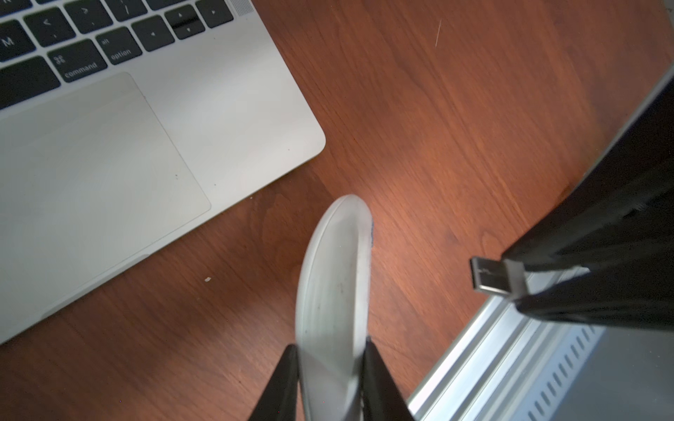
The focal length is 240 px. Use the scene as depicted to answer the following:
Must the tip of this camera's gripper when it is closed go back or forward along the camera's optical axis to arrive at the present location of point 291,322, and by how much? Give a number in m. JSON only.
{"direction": "forward", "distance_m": 0.068}

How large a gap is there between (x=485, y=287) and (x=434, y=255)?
0.12m

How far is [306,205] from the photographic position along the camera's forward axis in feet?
0.55

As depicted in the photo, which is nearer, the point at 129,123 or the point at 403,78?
the point at 129,123

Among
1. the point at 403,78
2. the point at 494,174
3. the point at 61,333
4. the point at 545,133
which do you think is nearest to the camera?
the point at 61,333

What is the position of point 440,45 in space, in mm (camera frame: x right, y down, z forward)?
(95, -141, 208)

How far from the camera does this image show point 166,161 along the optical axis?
0.14m

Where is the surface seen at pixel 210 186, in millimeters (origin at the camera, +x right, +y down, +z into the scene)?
(-73, -17, 143)

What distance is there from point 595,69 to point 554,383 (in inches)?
12.73

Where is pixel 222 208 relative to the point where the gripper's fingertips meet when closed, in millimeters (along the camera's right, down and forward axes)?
(-67, -55, 49)

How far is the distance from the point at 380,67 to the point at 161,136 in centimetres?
16.3

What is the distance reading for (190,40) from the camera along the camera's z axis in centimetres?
14.2

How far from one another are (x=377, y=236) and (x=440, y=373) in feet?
0.41

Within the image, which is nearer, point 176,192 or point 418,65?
point 176,192

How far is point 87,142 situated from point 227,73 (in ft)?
0.27

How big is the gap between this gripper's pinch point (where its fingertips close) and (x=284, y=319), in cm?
7.5

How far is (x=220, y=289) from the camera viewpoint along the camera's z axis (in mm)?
151

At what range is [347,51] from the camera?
0.594 feet

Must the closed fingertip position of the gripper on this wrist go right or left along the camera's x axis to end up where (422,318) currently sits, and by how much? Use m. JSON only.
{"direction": "right", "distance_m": 0.075}

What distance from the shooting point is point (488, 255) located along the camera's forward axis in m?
0.22

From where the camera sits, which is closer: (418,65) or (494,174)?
(418,65)

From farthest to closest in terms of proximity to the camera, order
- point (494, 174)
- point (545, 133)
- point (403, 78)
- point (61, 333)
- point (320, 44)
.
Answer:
point (545, 133), point (494, 174), point (403, 78), point (320, 44), point (61, 333)

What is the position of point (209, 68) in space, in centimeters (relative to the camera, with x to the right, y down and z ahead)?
(-7.5, -8.5, 14.5)

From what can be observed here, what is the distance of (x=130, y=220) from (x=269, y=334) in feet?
0.34

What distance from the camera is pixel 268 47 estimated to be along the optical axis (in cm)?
15.4

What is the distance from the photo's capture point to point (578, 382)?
23.8cm

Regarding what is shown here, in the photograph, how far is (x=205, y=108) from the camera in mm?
144
